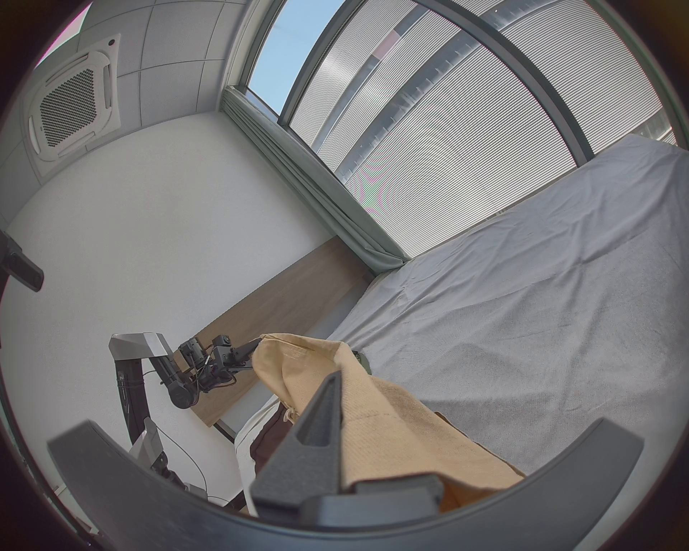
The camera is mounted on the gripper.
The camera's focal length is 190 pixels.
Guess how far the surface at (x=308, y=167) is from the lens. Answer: 1260 mm.
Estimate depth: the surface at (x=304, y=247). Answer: 1381 mm.
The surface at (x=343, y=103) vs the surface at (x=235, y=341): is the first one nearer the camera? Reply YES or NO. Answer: NO.
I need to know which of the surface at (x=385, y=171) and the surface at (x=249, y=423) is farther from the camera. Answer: The surface at (x=385, y=171).
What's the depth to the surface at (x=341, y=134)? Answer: 1139 mm.
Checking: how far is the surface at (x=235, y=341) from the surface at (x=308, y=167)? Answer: 1260 mm.
